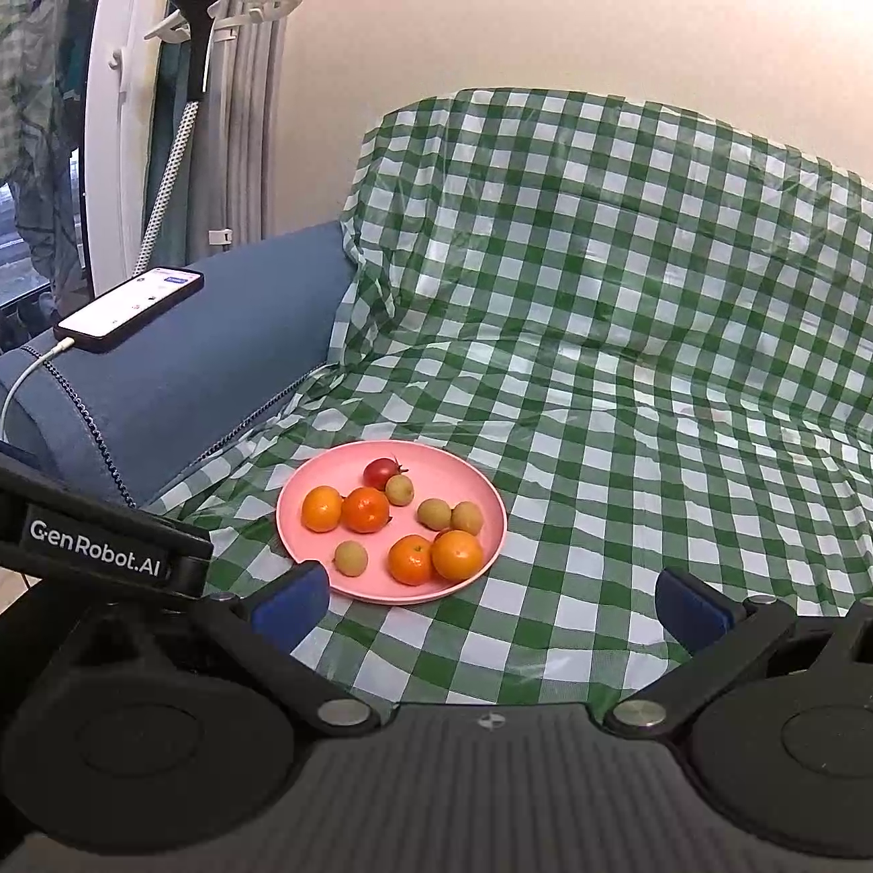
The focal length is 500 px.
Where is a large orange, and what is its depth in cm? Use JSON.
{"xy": [456, 550], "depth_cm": 37.5}
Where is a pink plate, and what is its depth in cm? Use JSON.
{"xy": [437, 474], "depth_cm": 50.0}
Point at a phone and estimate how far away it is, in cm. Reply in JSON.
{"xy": [127, 307], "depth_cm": 35.4}
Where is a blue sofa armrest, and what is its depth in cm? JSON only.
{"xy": [120, 422], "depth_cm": 31.7}
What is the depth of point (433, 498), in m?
0.479
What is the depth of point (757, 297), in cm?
69.0
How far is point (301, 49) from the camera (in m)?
0.819
